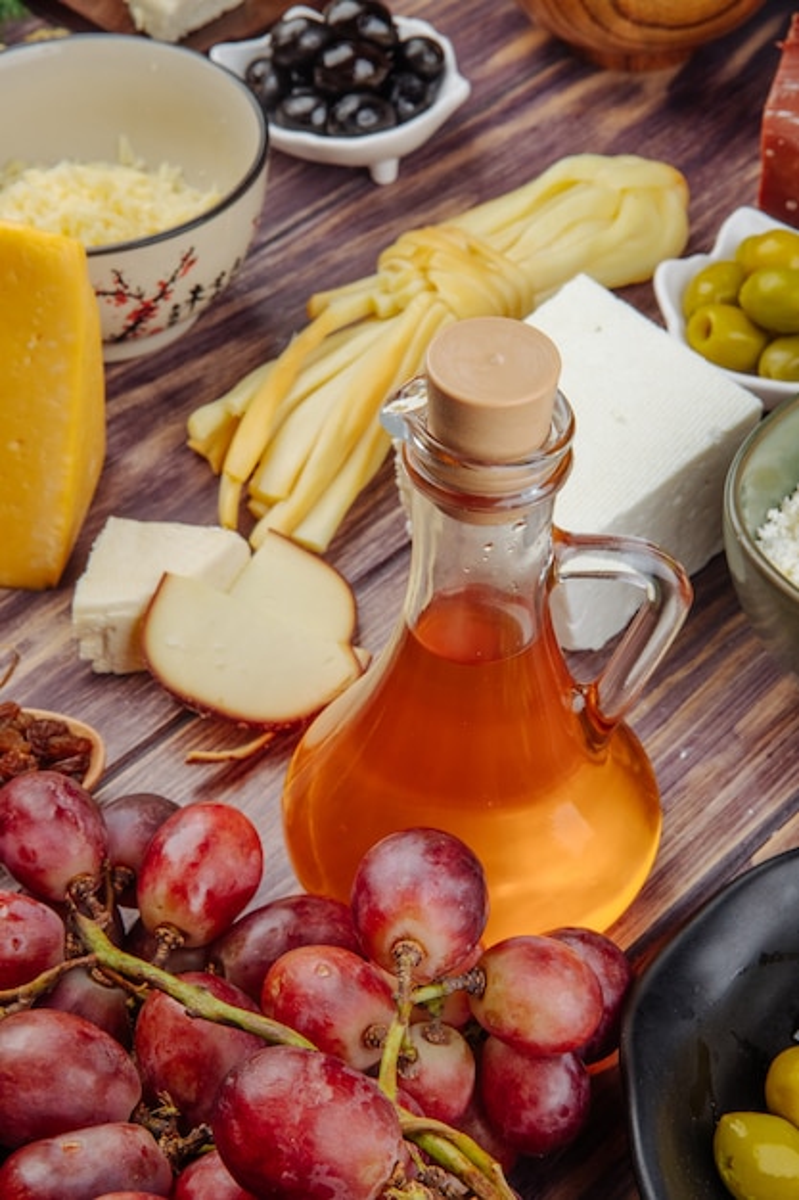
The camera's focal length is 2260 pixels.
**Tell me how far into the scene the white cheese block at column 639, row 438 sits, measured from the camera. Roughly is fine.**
Estimated at 60 cm.

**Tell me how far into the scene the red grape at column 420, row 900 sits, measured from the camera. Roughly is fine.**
Estimated at 45 cm.

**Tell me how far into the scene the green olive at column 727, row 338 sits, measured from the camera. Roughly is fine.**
Estimated at 64 cm.

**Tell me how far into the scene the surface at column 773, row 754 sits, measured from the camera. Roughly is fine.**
Estimated at 59 cm.

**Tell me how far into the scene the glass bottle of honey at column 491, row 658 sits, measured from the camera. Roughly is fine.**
Estimated at 48 cm.

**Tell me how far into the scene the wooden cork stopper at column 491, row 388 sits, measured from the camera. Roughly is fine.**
Estimated at 43 cm.

